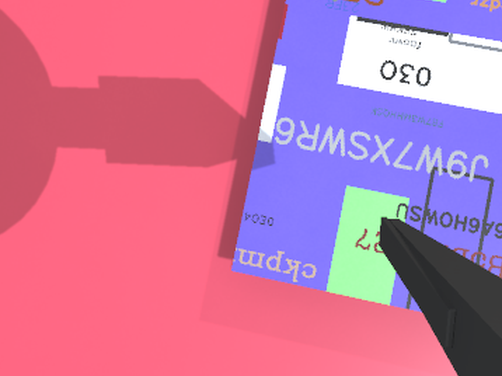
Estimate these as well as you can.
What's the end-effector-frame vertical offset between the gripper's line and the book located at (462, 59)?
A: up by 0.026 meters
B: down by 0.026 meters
A
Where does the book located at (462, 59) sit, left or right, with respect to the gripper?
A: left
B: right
B
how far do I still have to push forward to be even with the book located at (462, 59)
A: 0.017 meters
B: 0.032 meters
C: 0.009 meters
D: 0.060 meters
D
